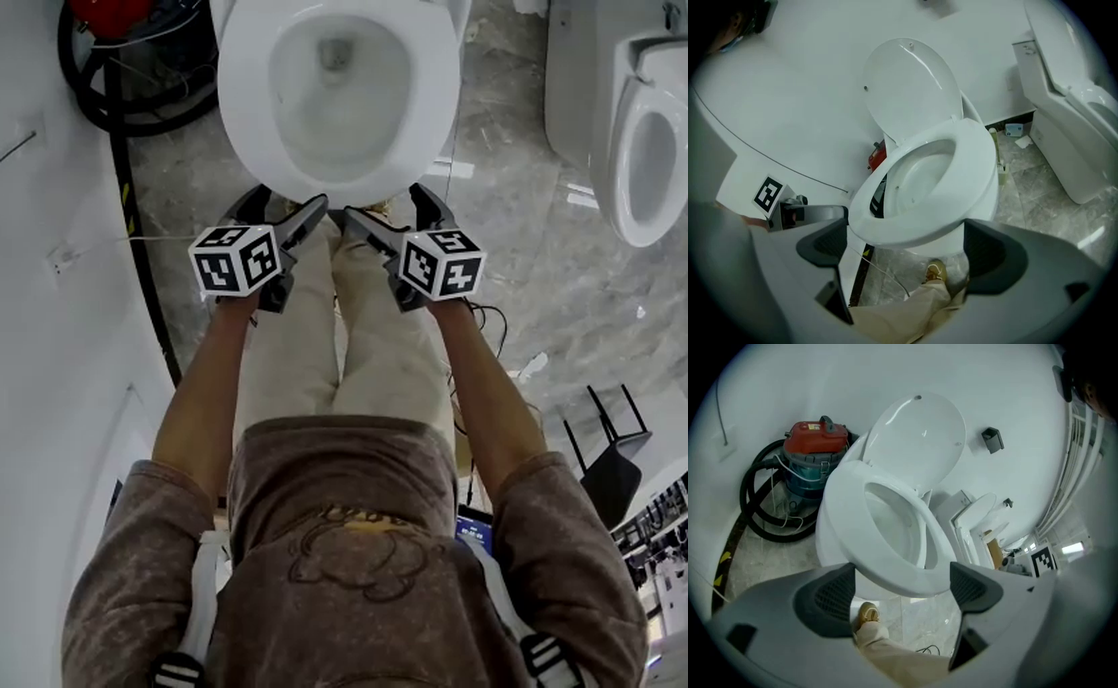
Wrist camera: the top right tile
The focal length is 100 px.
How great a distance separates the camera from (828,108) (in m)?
0.699

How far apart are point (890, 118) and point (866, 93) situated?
0.531 ft

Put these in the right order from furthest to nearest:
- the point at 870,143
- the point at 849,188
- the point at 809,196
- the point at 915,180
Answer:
the point at 870,143, the point at 849,188, the point at 809,196, the point at 915,180

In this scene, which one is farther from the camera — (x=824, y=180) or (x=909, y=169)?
(x=824, y=180)

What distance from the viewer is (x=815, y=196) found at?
0.533 meters

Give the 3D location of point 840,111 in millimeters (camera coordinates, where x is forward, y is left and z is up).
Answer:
(786, 582, 565)

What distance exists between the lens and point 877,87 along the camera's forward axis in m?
0.344

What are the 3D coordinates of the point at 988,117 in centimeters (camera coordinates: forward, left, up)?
(55.7, -63.3, 39.6)

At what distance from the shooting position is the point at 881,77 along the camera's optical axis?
31.1 cm

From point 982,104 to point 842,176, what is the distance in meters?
1.144

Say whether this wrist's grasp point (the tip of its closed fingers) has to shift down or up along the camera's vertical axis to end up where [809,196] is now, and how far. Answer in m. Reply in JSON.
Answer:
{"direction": "down", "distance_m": 0.107}

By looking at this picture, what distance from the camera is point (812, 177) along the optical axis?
1.780ft

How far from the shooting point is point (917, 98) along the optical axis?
0.332 meters

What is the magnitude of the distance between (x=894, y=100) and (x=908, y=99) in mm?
60

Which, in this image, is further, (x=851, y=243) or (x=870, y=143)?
(x=870, y=143)

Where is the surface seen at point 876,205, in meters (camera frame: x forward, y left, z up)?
(0.825, 0.223, -0.299)

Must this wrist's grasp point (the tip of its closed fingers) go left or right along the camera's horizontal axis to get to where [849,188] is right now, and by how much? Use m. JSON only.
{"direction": "left", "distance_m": 0.411}

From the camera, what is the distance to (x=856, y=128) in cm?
90.1

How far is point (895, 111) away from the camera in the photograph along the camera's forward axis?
15.56 inches

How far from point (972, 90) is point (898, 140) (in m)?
0.592

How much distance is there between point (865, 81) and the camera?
0.331 meters

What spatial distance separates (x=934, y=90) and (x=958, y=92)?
8.1 cm

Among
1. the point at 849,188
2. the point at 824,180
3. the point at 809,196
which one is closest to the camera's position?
the point at 809,196

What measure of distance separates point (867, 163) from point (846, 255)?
0.785 meters

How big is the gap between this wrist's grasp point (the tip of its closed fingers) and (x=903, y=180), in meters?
0.328

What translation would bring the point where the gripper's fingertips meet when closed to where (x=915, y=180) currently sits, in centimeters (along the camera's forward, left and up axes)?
(32.5, -6.3, 1.2)

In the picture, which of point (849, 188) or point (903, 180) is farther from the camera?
point (849, 188)
